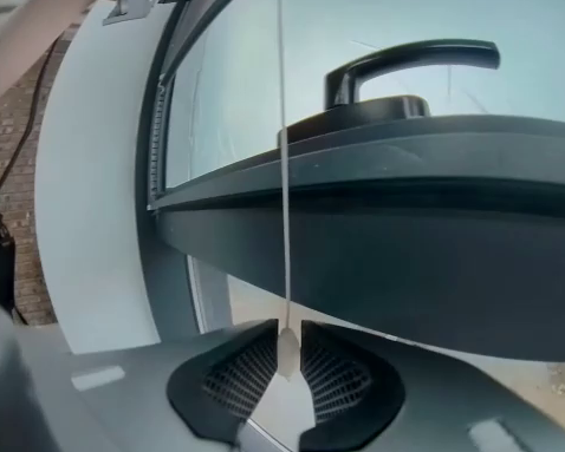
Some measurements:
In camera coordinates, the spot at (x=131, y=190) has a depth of 34.7 centimetres.
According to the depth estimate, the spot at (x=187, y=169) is 36.8 centimetres from the camera.
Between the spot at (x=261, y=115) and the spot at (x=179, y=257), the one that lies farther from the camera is the spot at (x=179, y=257).
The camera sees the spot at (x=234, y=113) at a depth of 25.1 centimetres.
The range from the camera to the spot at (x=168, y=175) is 34.0 centimetres.
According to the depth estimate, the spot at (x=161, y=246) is 38.4 centimetres from the camera.
